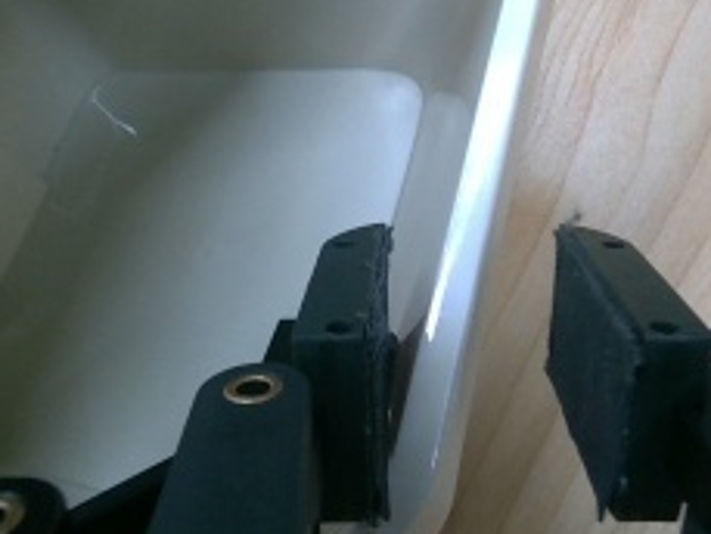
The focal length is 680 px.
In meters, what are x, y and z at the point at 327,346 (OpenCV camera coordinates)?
(-0.003, 0.009, 0.078)

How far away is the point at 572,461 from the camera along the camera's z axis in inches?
5.48

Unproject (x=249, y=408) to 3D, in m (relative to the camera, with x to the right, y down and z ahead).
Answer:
(-0.011, 0.015, 0.073)

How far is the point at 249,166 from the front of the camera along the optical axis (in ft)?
0.690

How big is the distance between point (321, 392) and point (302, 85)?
0.156 m

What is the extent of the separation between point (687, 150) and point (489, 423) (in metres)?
0.086

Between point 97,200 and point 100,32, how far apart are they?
54mm

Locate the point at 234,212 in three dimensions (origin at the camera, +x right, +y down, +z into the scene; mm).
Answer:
(-35, -16, 205)

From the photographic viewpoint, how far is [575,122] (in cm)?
17.9

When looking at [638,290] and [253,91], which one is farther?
[253,91]

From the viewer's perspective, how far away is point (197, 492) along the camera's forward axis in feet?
0.203

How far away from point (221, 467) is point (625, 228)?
127 millimetres

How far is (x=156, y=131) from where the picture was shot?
22.8 cm

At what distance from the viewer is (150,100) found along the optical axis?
0.768 ft

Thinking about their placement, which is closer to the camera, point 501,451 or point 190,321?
point 501,451

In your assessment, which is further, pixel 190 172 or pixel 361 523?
pixel 190 172

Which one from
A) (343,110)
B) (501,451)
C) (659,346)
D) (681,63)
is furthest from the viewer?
(343,110)

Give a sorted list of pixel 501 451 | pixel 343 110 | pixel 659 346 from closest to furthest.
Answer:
pixel 659 346, pixel 501 451, pixel 343 110

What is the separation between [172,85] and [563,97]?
0.422ft

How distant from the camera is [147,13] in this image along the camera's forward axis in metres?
0.215

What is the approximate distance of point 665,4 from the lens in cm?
18.9

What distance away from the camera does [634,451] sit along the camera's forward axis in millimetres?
78

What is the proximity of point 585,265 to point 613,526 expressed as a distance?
0.222 feet
